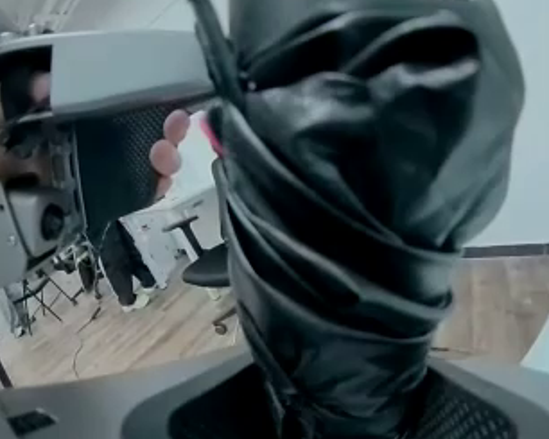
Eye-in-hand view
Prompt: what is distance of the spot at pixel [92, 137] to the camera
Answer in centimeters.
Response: 12.4 centimeters.

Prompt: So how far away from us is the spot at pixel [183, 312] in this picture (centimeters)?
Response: 212.5 centimeters.

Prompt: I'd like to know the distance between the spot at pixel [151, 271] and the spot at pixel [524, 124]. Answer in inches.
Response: 125.3 inches.

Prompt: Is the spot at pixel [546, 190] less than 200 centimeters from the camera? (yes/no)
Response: Yes.

